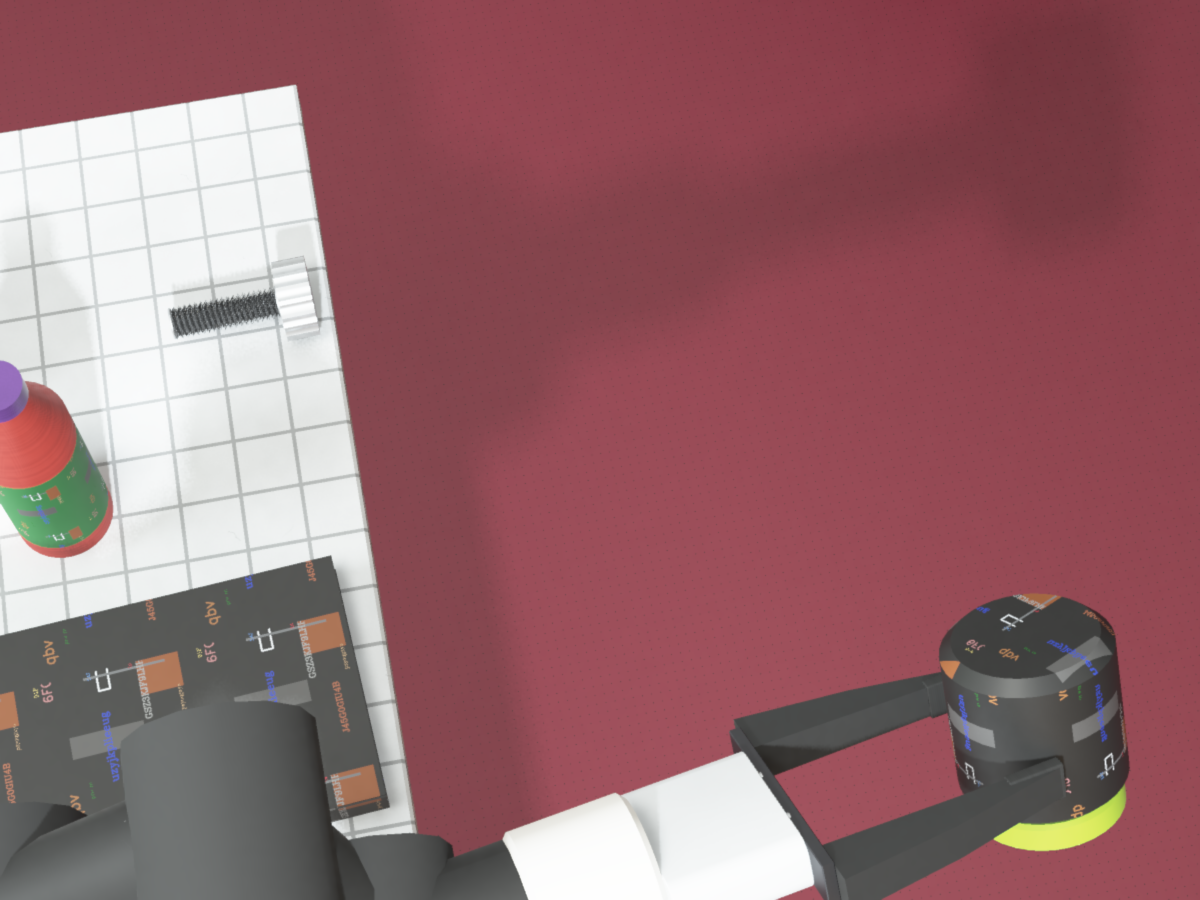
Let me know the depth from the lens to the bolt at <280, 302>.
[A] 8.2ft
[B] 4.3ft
[B]
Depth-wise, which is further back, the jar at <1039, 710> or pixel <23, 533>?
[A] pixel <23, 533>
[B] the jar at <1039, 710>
[A]
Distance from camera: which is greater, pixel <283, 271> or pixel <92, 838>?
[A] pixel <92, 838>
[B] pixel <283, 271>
[B]
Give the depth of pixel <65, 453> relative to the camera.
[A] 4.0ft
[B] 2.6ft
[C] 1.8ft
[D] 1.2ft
[A]
